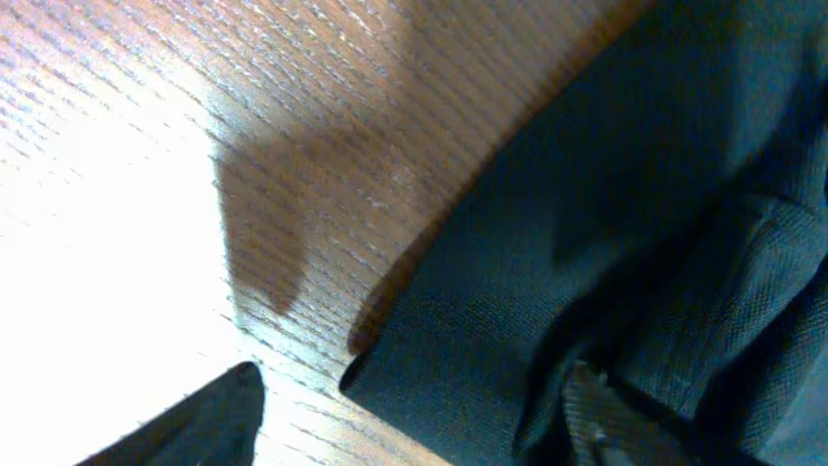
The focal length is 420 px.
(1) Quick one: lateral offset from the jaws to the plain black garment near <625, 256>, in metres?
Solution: 0.06 metres to the right
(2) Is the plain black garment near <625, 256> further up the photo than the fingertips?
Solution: yes
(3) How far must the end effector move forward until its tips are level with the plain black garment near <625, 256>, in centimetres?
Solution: approx. 3 centimetres
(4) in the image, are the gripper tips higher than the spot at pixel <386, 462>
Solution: yes
